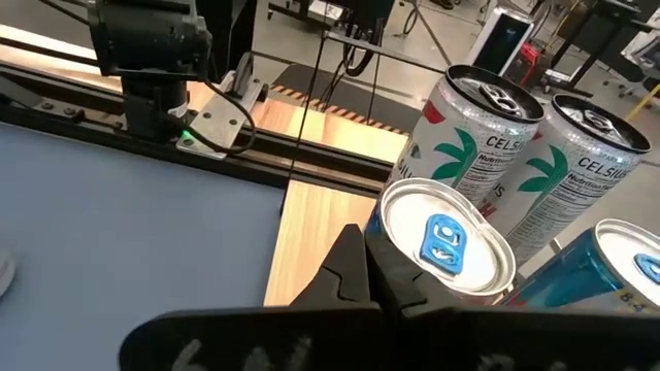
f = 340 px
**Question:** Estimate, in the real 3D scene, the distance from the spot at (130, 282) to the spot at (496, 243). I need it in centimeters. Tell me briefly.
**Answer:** Best guess: 25.3 cm.

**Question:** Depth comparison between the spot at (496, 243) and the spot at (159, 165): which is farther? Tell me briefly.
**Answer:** The spot at (159, 165), by depth.

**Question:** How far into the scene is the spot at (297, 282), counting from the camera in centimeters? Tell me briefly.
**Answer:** Close to 24.0 cm.

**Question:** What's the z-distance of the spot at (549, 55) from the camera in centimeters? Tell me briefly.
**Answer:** Estimated at 338.6 cm.

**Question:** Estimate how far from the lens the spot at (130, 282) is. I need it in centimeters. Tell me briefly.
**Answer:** I'd estimate 25.0 cm.

